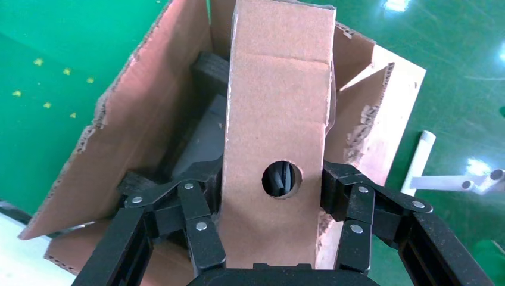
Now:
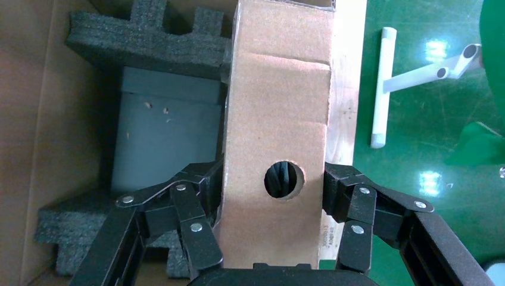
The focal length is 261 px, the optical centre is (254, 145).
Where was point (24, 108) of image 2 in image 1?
[155, 99]
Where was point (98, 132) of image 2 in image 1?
[177, 132]
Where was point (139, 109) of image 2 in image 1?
[213, 127]
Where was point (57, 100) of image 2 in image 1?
[169, 101]
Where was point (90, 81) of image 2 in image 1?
[189, 95]
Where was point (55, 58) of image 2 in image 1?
[182, 74]
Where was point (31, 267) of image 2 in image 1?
[105, 206]
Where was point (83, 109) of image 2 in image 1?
[177, 112]
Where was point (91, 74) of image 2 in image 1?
[192, 91]
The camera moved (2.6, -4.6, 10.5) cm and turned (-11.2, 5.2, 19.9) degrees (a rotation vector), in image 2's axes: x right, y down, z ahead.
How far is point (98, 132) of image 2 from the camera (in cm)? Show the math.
Match in image 1: (177, 132)
Lens distortion: small
Corrected for the turn = (177, 132) rotated by (11.2, -5.2, -19.9) degrees = (140, 113)
Shift in x = 140 - 98 = 42 px
Pixels from centre = 140 - 254 = -114 px
Depth = (focal length × move right - pixels from centre × move ahead) / shift = (261 × 2.6 - (-114) × 10.5) / 42 = (678.6 - (-1197)) / 42 = 1875.6 / 42 = 44.7 cm
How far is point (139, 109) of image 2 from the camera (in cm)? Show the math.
Match in image 1: (213, 127)
Lens distortion: small
Corrected for the turn = (213, 127) rotated by (11.2, -5.2, -19.9) degrees = (174, 95)
Shift in x = 174 - 139 = 35 px
Pixels from centre = 174 - 254 = -80 px
Depth = (focal length × move right - pixels from centre × move ahead) / shift = (261 × 2.6 - (-80) × 10.5) / 35 = (678.6 - (-840)) / 35 = 1518.6 / 35 = 43.4 cm
